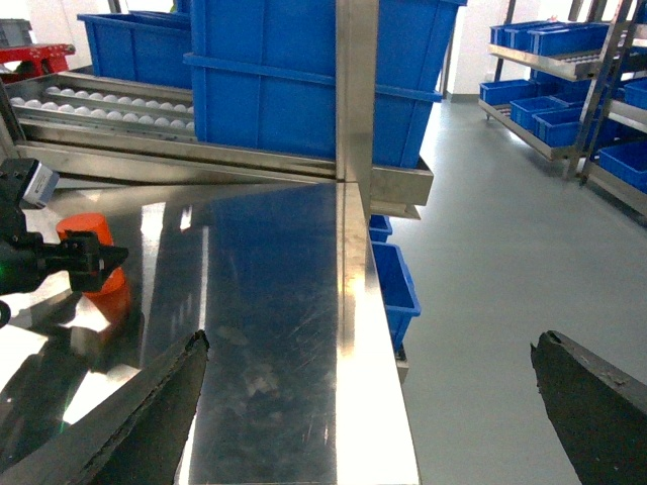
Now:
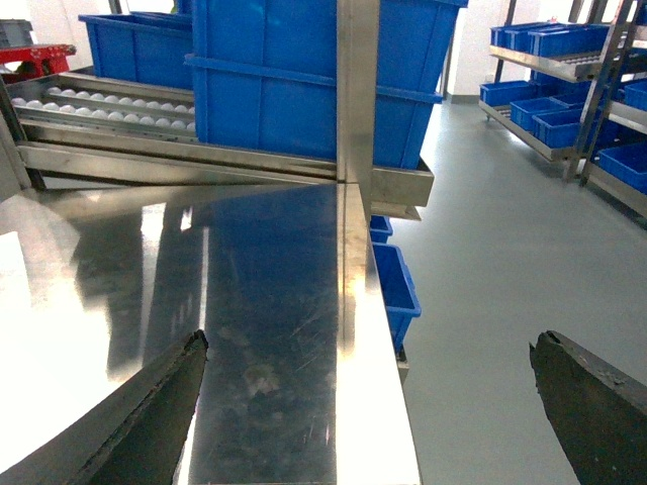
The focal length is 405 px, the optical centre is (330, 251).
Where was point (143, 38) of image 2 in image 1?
[141, 38]
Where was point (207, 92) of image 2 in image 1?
[206, 91]
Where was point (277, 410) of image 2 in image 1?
[276, 410]
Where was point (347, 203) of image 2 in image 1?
[346, 202]
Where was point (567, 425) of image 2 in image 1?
on the gripper
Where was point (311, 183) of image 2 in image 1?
[311, 182]
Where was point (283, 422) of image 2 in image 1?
[282, 422]
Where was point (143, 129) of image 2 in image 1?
[142, 129]
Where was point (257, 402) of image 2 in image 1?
[256, 402]
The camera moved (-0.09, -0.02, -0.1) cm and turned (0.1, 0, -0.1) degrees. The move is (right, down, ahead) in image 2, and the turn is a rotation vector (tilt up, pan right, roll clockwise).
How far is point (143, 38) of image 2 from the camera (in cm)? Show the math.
Match in image 1: (141, 38)
Lens distortion: small
Without the rotation = (141, 38) rotated by (-0.1, 0, 0.1) degrees = (142, 39)
Shift in x = 142 - 143 = -1 px, too small to triangulate
Depth by eye ~ 110.8 cm
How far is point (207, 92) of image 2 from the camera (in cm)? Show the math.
Match in image 1: (206, 91)
Lens distortion: small
Without the rotation = (206, 91) rotated by (-0.1, 0, 0.1) degrees = (206, 92)
Shift in x = 206 - 207 = -1 px, too small to triangulate
Depth by eye ~ 75.9 cm
